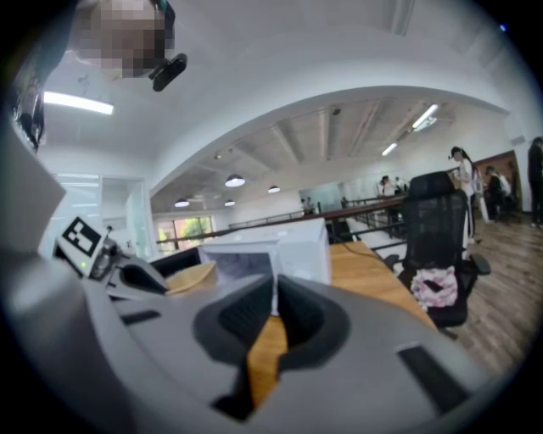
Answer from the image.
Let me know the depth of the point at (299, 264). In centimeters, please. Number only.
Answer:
24.4
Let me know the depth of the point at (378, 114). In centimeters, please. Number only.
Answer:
246.7
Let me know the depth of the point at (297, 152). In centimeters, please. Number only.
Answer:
488.7
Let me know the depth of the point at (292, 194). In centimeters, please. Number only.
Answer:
561.7
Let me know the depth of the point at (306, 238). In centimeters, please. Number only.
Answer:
24.8
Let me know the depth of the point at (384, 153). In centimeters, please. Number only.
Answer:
422.5
